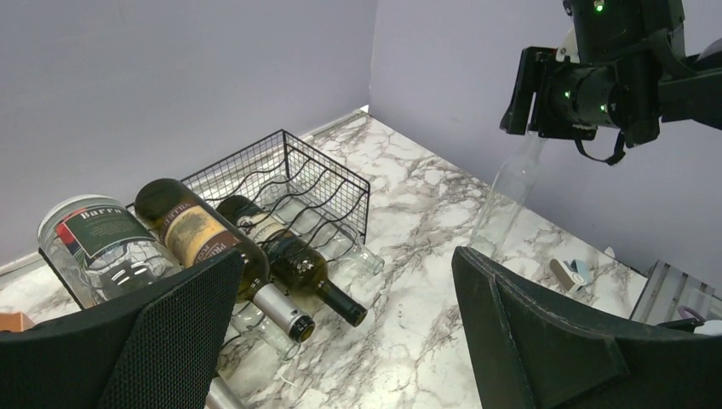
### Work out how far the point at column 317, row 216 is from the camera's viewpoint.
698 millimeters

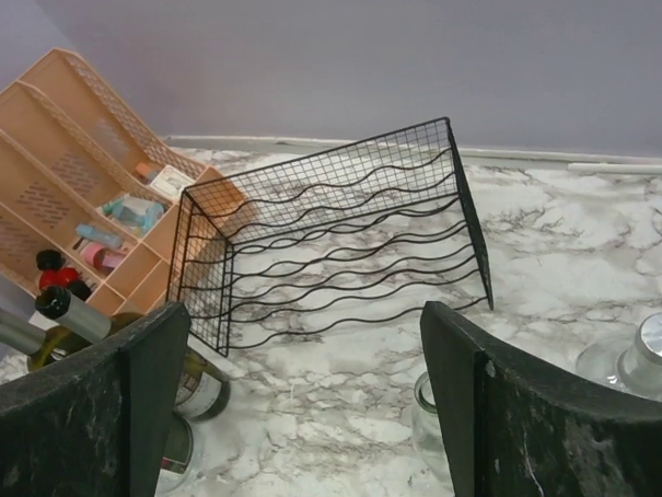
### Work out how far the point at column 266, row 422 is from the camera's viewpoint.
597 millimeters

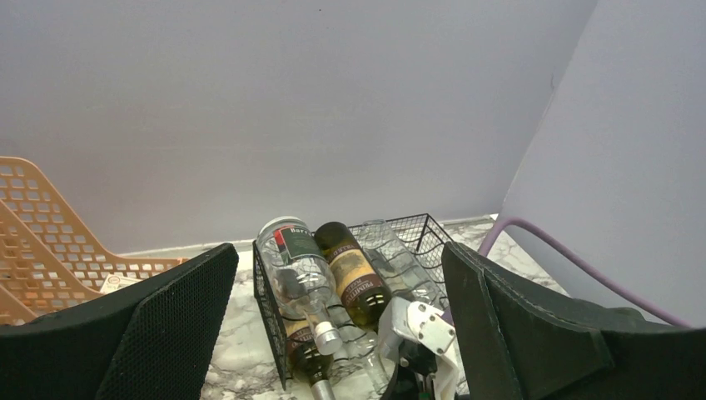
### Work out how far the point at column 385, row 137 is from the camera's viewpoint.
799 millimeters

